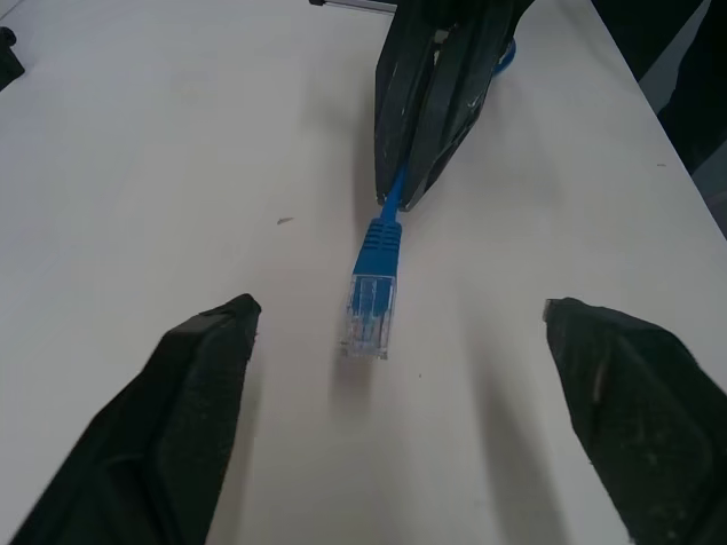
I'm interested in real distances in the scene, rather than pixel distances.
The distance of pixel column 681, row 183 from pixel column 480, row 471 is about 16.0 cm.
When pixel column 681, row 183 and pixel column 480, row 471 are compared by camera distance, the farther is pixel column 681, row 183.
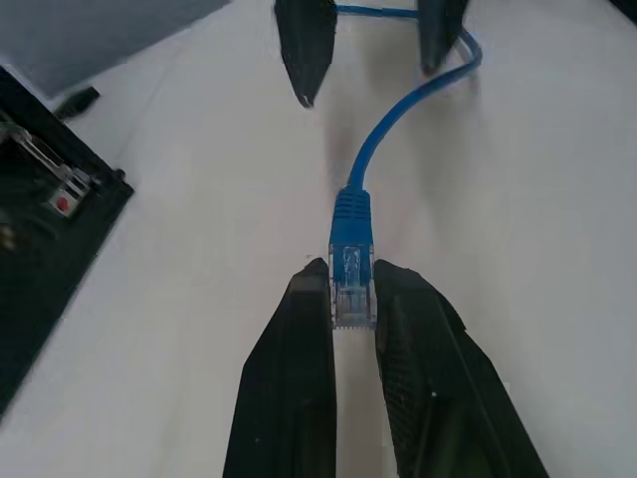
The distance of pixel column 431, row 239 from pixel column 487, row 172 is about 4.3 cm.
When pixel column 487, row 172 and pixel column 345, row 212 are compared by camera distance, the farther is pixel column 487, row 172.
